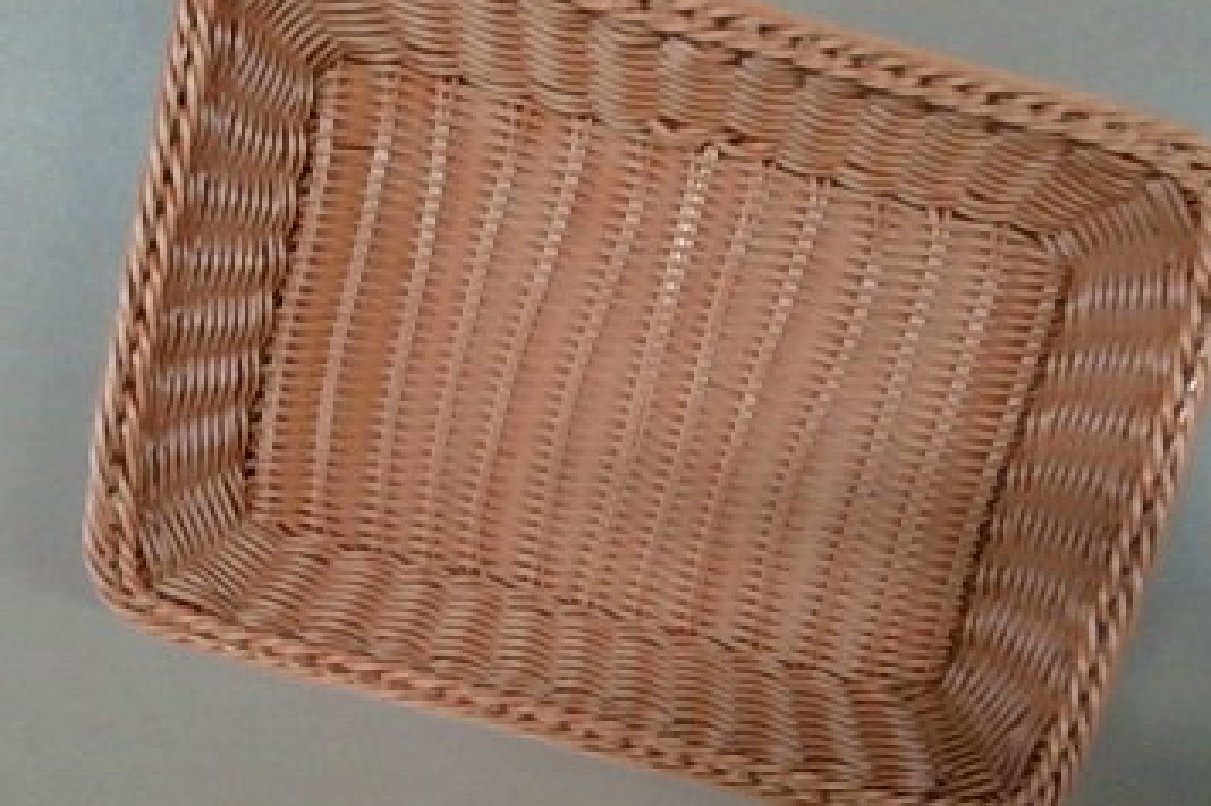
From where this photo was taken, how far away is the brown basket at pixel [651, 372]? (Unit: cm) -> 48.2 cm
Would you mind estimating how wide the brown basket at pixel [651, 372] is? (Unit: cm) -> 24.4 cm
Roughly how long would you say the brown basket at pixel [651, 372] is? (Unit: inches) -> 13.5 in
